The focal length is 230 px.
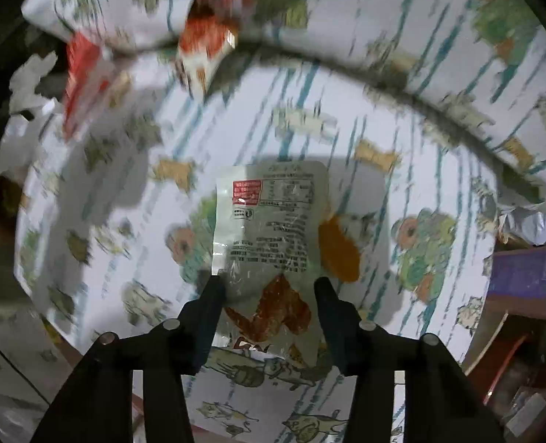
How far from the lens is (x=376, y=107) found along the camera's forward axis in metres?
0.186

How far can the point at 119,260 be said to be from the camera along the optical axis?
6.63 inches

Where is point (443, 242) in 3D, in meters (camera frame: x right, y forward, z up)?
(0.157, 0.165, -0.019)

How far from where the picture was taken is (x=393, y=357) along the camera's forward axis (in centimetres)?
6.0

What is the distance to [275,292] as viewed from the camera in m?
0.138

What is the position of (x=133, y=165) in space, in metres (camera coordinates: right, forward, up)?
(-0.133, 0.183, 0.054)

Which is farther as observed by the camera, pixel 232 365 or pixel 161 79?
pixel 161 79

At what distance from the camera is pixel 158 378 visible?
5.0 centimetres

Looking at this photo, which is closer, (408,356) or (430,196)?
(408,356)

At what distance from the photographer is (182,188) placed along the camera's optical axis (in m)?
0.178

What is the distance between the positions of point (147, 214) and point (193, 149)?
2.75 inches

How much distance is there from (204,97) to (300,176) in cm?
12.7

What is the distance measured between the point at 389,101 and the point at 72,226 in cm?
36.4

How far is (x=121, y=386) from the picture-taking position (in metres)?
0.045

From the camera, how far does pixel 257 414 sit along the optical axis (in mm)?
144

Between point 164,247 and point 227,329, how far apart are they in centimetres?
8.4

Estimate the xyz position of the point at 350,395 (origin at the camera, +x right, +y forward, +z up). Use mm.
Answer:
(69, 145, -152)

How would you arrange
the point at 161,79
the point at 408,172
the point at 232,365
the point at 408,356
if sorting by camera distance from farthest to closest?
the point at 161,79 → the point at 408,172 → the point at 232,365 → the point at 408,356

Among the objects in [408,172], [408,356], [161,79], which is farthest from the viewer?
[161,79]

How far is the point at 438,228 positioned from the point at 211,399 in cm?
25.4

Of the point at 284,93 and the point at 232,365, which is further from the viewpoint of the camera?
the point at 284,93

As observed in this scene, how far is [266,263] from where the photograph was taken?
0.148m

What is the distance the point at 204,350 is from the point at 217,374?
10.4 centimetres
